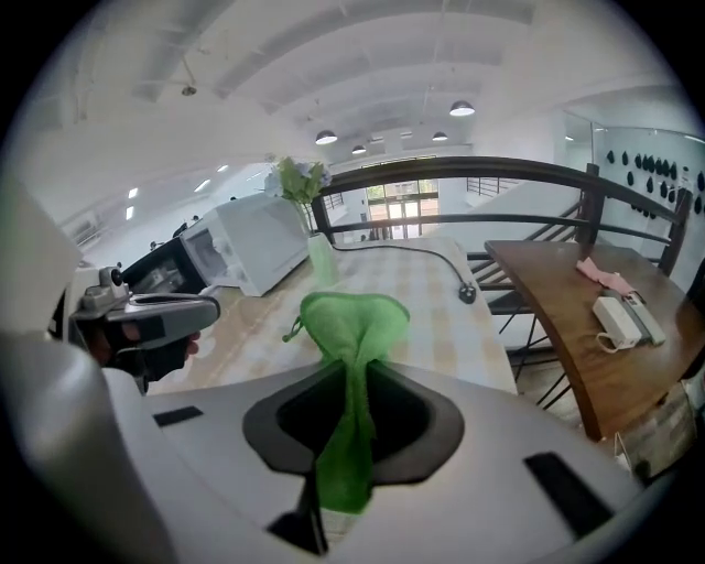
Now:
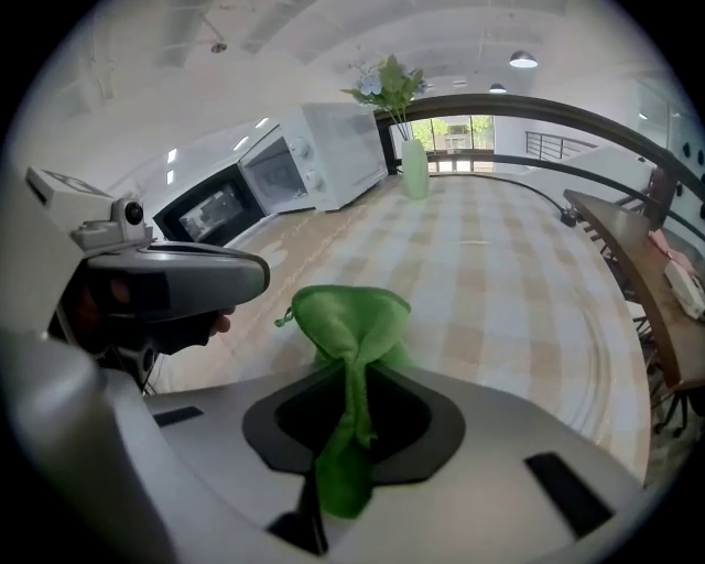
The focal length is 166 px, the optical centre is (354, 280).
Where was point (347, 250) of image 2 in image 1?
[255, 349]
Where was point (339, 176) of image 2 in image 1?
[259, 267]
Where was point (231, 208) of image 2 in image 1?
[176, 278]
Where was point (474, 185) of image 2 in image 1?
[385, 261]
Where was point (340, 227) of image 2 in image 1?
[258, 318]
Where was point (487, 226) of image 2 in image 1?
hidden
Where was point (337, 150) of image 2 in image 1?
[255, 243]
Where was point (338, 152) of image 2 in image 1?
[256, 245]
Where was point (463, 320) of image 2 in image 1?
hidden
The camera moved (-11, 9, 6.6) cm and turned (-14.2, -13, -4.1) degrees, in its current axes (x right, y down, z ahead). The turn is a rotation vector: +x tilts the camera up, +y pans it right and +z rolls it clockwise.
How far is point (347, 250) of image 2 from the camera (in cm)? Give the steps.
In image 1: (255, 349)
Lens distortion: too large to triangulate
Depth by eye ≈ 26.0 cm
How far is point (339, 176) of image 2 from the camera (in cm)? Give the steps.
In image 1: (259, 267)
Lens distortion: too large to triangulate
Depth by eye ≈ 34.3 cm
